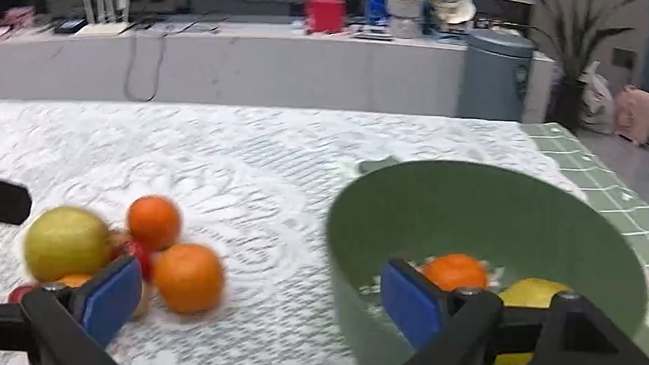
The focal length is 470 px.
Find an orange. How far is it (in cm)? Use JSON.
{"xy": [188, 272], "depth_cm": 28.4}
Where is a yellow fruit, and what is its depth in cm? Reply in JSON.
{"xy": [65, 241], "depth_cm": 27.7}
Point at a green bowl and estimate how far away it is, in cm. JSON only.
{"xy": [411, 211], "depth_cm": 32.0}
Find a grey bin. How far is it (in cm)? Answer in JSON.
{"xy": [497, 57], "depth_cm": 135.8}
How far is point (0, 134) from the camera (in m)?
0.570
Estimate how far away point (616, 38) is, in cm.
173.8
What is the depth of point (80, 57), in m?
1.702
